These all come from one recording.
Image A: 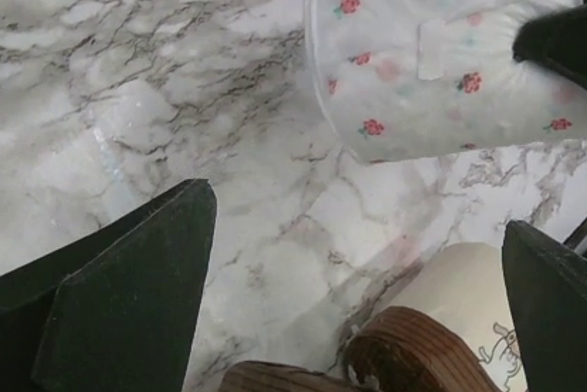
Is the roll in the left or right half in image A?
right
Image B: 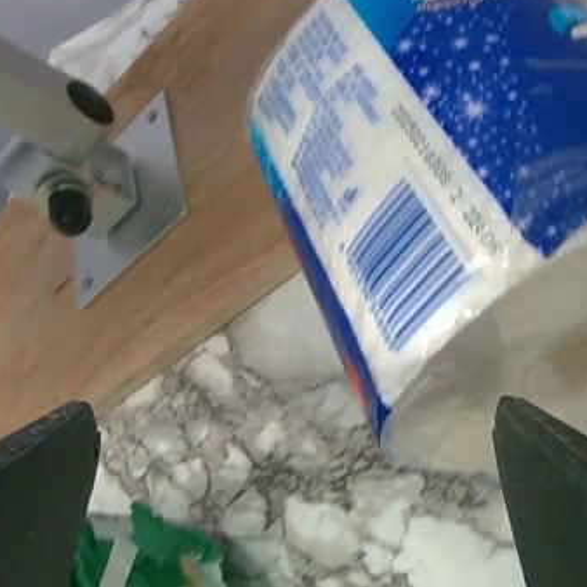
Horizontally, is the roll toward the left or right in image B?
right
